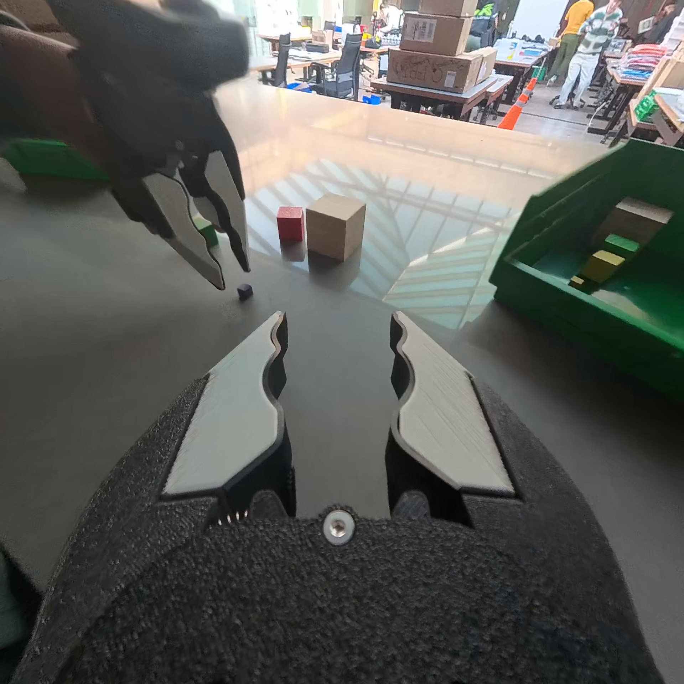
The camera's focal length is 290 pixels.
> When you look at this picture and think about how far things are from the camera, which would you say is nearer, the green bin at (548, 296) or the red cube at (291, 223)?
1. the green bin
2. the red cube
1
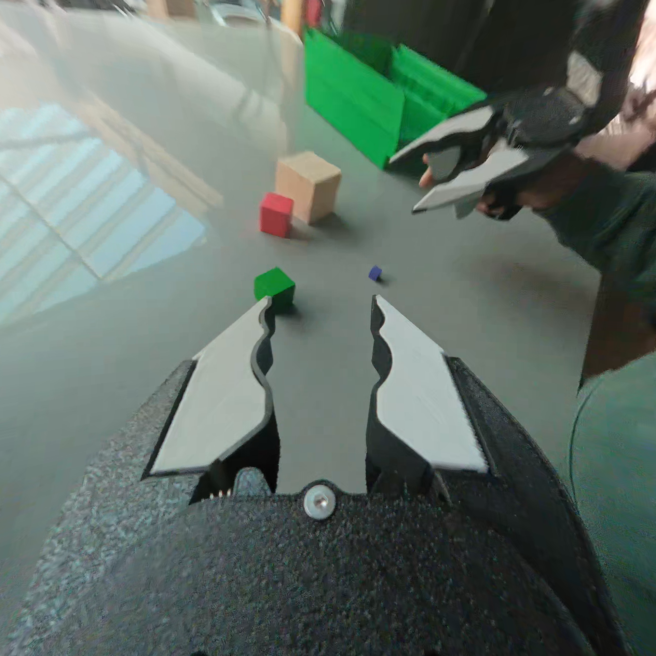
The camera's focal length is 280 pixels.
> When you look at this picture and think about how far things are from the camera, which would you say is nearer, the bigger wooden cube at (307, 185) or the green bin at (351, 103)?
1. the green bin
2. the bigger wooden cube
2
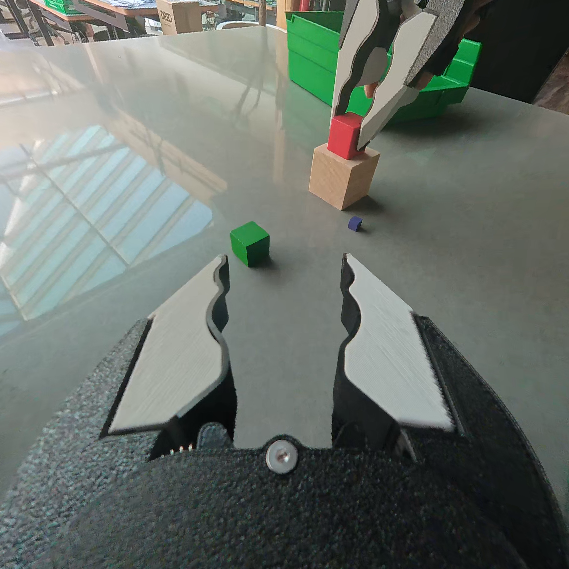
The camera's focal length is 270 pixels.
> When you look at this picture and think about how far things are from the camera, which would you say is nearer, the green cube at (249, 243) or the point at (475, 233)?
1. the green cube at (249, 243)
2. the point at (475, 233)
1
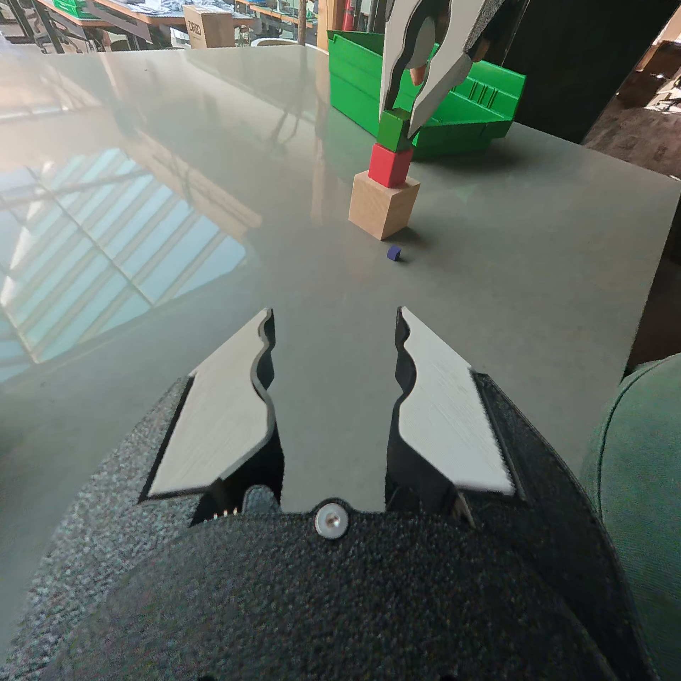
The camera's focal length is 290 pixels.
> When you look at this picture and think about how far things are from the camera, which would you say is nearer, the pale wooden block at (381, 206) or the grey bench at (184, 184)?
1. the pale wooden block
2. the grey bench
1
